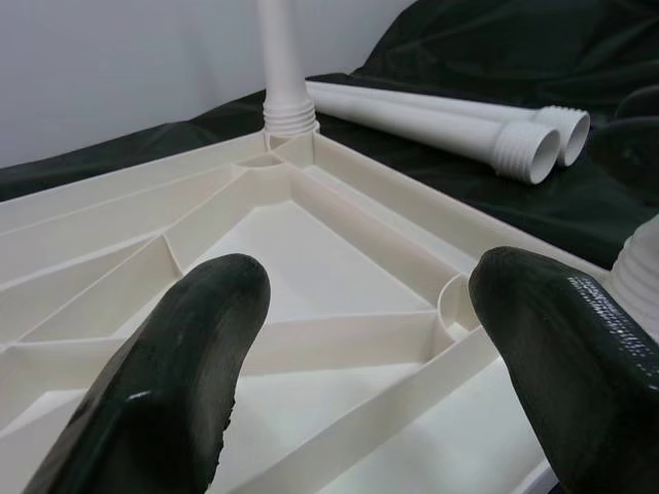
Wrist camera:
How far back from the lens is point (616, 67)? 51.9cm
Measure the straight-line distance from point (133, 269) to point (363, 179). 18.8cm
Please determine how far apart point (616, 67) and point (75, 300) are. 62.5cm
Tell me the distance from the camera to point (133, 269). 24.2cm
How far away does point (75, 300) sit from the point where this was shot? 21.9cm
Quick one: depth of point (455, 232)? 27.1cm
Depth-wise, which is further back, point (513, 375) or point (238, 111)? point (238, 111)
